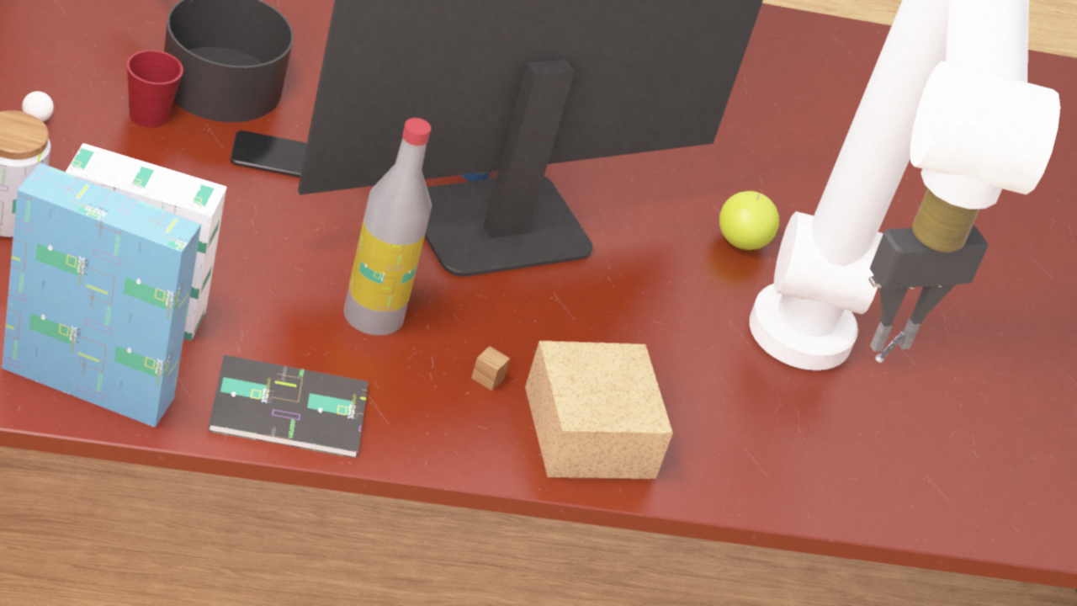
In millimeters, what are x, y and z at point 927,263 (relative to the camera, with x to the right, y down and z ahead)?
(399, -41, 2272)

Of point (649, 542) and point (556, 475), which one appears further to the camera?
point (649, 542)

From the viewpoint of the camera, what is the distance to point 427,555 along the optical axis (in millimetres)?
3507

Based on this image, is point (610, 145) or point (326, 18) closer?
point (610, 145)

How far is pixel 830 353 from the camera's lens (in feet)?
9.370

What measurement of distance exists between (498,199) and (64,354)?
0.633m

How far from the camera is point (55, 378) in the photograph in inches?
100.14

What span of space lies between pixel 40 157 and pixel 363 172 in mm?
392

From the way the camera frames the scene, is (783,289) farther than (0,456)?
No

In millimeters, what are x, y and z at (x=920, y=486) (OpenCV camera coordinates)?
(474, 228, 2757)

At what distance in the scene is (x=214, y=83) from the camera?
9.630 ft

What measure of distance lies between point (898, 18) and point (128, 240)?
2.999ft

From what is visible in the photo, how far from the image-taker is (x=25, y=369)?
2.549 metres

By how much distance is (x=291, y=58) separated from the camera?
10.229ft

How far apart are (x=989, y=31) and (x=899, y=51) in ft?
1.152

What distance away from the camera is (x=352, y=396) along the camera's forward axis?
263.7cm

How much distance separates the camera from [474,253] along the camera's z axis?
287.9 cm
